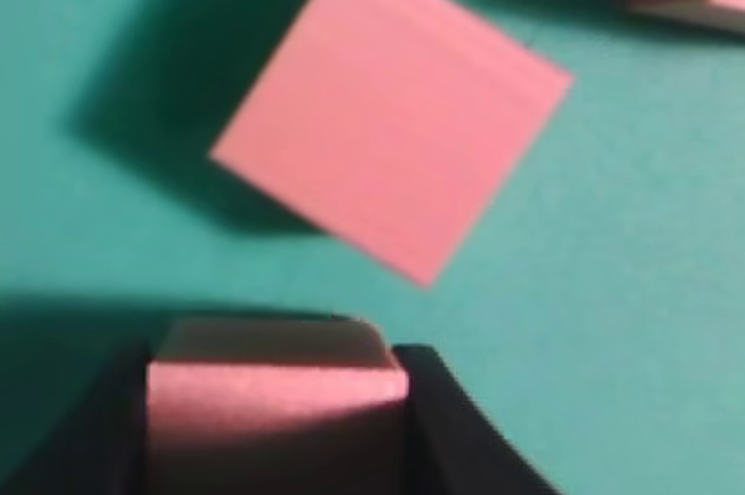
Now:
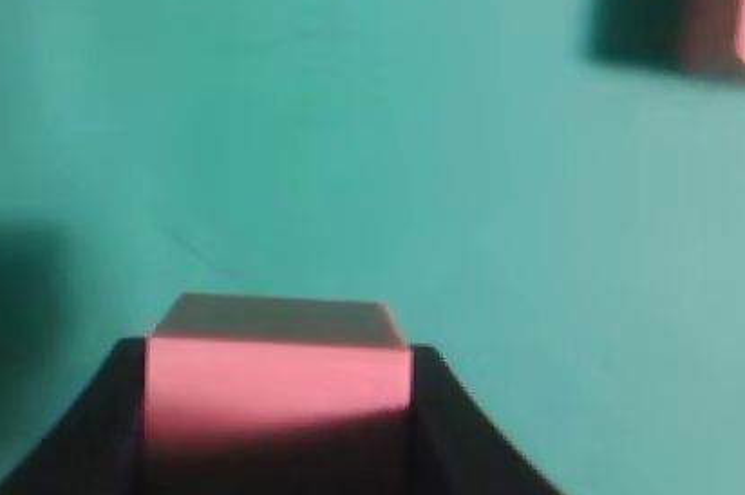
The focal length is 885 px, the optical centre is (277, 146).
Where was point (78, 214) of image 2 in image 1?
out of view
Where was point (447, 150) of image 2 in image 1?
out of view
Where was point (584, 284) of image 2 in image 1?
out of view
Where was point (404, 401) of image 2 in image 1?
on the gripper
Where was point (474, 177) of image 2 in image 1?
out of view
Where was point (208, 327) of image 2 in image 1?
moved
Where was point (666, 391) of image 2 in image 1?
out of view
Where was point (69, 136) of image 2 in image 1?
out of view
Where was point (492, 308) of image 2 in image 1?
out of view
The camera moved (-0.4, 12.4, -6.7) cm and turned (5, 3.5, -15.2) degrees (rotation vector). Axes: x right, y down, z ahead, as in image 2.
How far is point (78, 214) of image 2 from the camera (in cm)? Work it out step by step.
Same point in image 1: out of view, so can't triangulate
Estimated depth: about 20.4 cm
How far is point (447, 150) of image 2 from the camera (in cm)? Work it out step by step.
Same point in image 1: out of view, so can't triangulate
Estimated depth: about 20.4 cm
